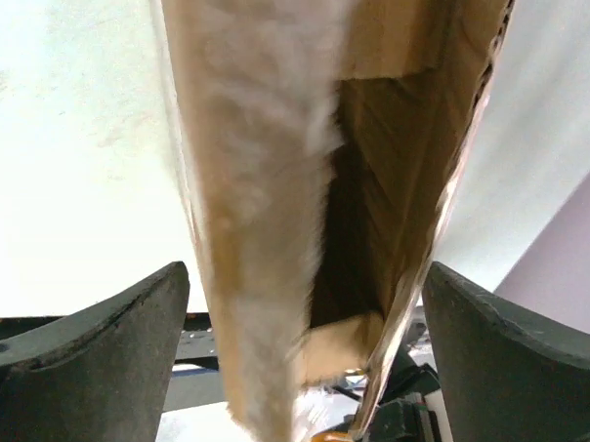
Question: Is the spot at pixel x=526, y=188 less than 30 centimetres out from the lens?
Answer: no

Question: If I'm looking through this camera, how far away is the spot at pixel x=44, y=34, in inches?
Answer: 8.4 inches

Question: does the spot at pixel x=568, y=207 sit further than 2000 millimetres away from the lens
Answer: no

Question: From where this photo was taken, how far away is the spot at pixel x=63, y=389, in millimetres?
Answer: 75 millimetres

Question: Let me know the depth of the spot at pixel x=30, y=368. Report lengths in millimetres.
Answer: 66 millimetres

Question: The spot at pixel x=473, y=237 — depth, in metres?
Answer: 0.555 metres

